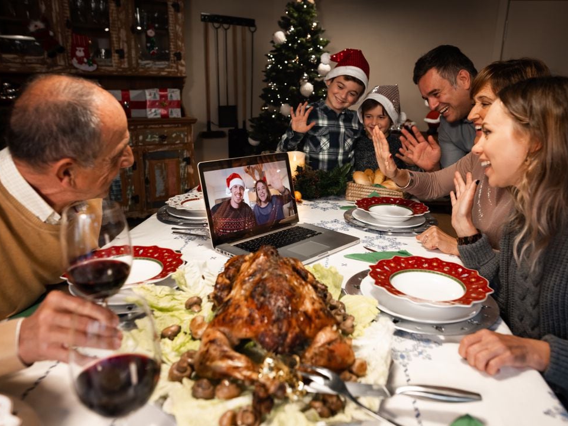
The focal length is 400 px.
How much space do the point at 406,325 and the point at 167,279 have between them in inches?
27.8

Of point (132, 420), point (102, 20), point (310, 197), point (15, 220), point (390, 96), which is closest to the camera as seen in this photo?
point (132, 420)

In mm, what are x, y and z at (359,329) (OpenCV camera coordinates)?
(184, 282, 972)

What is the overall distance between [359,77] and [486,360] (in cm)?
297

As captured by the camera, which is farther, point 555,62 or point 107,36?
point 555,62

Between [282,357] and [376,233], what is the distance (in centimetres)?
111

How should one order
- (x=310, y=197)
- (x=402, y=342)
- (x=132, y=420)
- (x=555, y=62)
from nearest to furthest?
(x=132, y=420), (x=402, y=342), (x=310, y=197), (x=555, y=62)

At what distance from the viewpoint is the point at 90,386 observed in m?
0.56

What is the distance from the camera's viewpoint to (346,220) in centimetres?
195

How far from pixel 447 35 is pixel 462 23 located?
0.77 feet

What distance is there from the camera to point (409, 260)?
4.22ft

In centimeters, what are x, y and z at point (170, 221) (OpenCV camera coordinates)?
(-52, 4, 187)

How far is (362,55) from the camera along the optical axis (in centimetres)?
363

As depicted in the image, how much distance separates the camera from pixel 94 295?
80cm

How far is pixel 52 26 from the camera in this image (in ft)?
13.4

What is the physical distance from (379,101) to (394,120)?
9.1 inches

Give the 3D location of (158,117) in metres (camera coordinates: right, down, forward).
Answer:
(-1.49, -1.14, 4.83)

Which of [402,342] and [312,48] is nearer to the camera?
[402,342]

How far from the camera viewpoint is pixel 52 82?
3.78 feet

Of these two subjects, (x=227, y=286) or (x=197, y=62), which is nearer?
(x=227, y=286)

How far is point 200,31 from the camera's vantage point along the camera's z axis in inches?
220

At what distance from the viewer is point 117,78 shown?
4764 mm

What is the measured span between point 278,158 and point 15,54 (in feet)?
12.0
